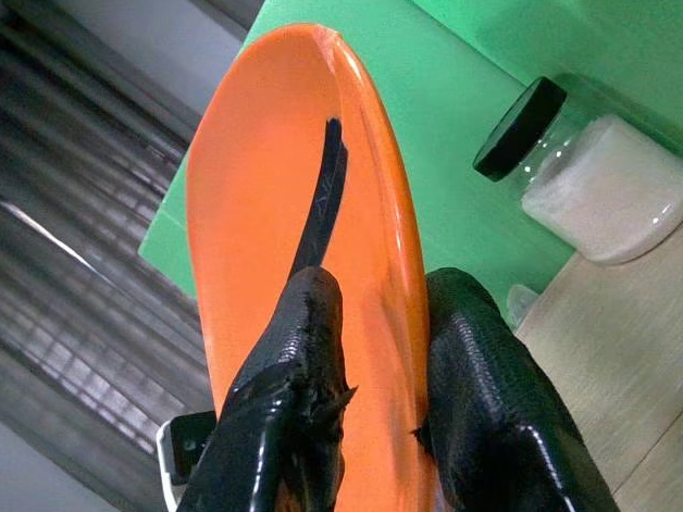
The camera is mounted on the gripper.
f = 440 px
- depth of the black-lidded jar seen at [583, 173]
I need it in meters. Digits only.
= 0.37
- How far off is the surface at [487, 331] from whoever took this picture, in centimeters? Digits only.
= 7
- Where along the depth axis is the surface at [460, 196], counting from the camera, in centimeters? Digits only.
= 51
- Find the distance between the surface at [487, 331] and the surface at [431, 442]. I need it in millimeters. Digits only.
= 22
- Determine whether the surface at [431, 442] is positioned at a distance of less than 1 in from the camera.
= no
